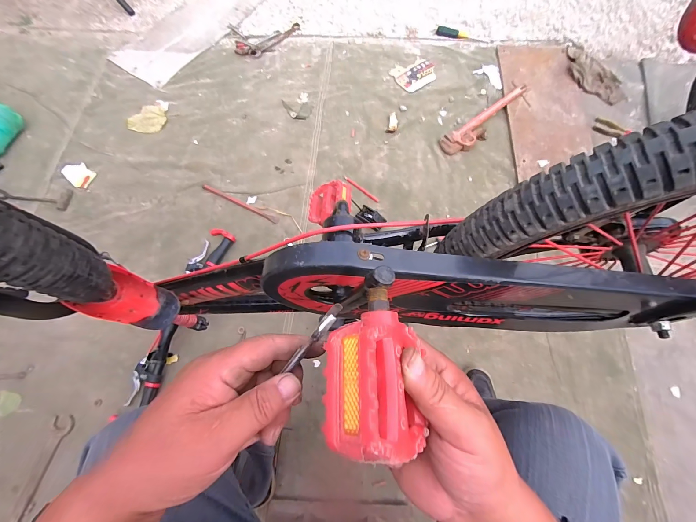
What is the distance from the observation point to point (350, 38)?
1.170 metres

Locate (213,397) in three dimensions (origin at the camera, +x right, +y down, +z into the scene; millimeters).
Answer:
(-84, 85, 185)

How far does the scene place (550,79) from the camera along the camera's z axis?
3.503 ft

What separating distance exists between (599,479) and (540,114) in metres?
1.133

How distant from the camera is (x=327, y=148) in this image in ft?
3.290

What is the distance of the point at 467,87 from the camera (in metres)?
1.078

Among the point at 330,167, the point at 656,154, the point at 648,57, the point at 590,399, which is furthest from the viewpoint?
the point at 648,57

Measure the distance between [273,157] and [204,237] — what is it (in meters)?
0.341

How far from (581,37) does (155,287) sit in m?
1.664

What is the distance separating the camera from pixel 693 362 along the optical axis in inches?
29.92

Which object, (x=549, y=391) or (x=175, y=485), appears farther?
(x=549, y=391)

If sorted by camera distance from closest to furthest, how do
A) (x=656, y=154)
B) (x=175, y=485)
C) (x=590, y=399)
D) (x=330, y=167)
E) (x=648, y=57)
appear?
(x=175, y=485), (x=656, y=154), (x=590, y=399), (x=330, y=167), (x=648, y=57)

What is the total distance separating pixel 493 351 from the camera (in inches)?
30.53

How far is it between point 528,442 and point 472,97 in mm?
1125

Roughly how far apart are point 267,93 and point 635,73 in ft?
4.415

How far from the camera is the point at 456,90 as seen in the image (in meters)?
1.083

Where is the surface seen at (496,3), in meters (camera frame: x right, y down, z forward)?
(0.622, -1.076, 1.236)

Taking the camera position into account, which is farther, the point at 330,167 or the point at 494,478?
the point at 330,167

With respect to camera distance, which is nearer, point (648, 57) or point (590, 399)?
point (590, 399)

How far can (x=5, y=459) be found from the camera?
752 millimetres

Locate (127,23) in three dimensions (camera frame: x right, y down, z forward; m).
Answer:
(-0.875, -0.942, 1.177)

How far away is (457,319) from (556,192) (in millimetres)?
184

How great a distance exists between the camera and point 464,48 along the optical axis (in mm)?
1142
